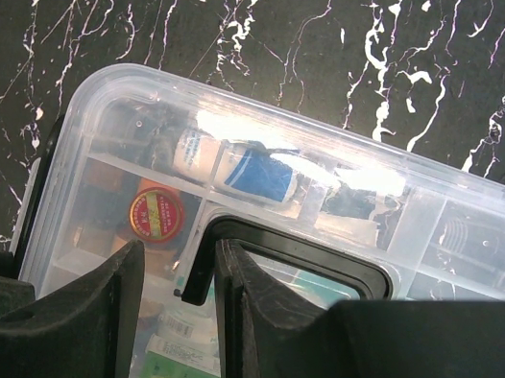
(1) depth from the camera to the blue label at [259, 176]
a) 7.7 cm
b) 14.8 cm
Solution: b) 14.8 cm
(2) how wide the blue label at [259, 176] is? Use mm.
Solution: 22 mm
